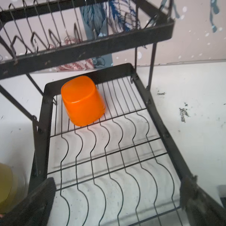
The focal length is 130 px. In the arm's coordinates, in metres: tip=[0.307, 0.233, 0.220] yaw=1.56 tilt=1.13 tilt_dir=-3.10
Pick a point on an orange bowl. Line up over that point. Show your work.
Orange bowl: at (82, 102)
Where the gripper would land: (127, 204)
Offset right in the picture ≈ -0.091 m
Offset up in the picture ≈ 0.181 m
Picture right, in the arm's axes = (cos(yaw), sin(yaw)) = (cos(1.56), sin(1.56)) = (0.011, 1.000)
Picture up, in the arm's axes = (-sin(yaw), cos(yaw)) = (-1.000, 0.011)
Move = offset right · picture right + offset up · picture up = -0.091 · (0.011, 1.000) + 0.181 · (-1.000, 0.011) = (-0.182, -0.089) m
Goal = tip + move = (0.307, 0.233) + (-0.182, -0.089) = (0.125, 0.144) m
Distance to move = √((-0.182)² + (-0.089)²) = 0.203 m
Lined up before moving (within 0.02 m)? 0.203 ≥ 0.02, so no
